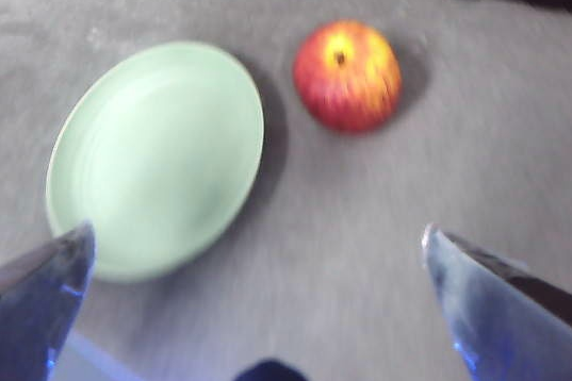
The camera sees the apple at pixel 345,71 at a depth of 31 cm.
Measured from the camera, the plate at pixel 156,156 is 42 cm away.
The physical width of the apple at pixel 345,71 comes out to 7 cm.
